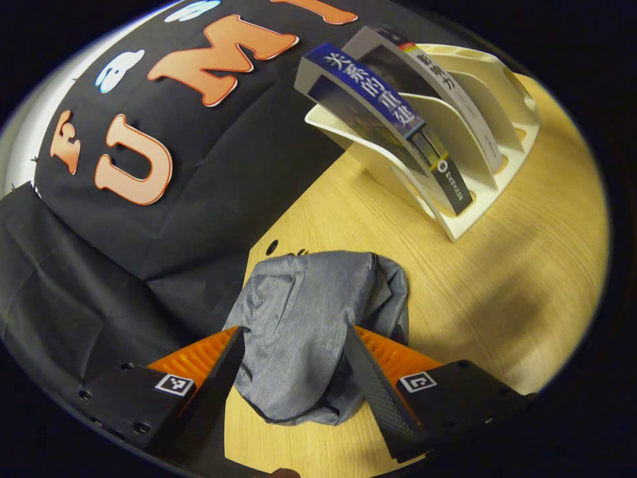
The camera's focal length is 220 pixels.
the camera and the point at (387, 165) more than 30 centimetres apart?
No

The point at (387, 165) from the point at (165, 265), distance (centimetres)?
Approx. 90.4 centimetres

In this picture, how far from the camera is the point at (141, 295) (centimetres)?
Approx. 65.5 centimetres

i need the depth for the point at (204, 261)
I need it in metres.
Approx. 0.752 metres

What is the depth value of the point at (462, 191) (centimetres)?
Approx. 19.3 centimetres

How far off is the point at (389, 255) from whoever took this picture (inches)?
Approx. 10.6 inches

